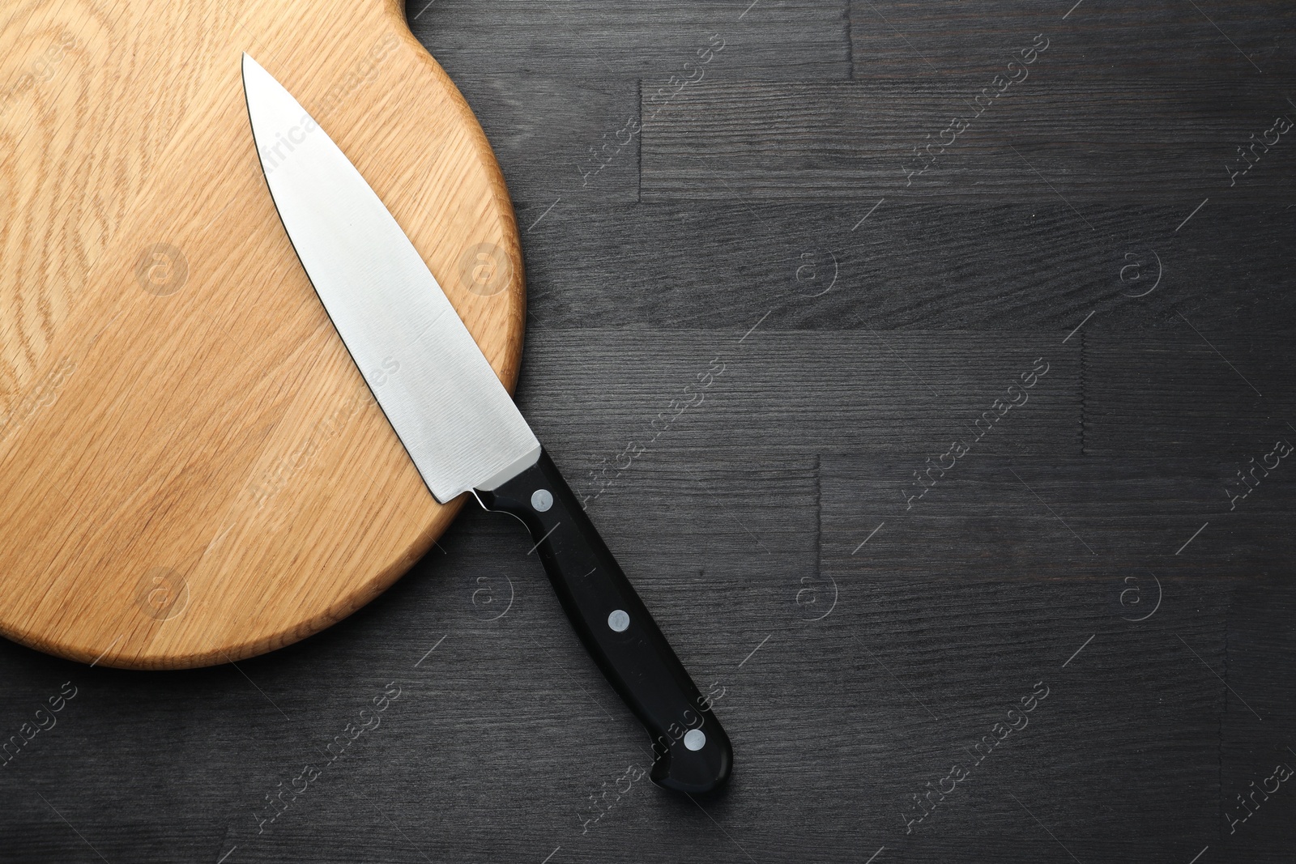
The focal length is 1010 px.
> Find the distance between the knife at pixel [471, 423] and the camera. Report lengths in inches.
13.4
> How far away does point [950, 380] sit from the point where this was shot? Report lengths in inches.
15.0
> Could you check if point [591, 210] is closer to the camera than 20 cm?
no
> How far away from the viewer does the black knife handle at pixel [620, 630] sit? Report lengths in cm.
34.2
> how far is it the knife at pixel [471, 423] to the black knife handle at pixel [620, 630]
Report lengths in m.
0.086
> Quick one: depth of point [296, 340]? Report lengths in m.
0.352
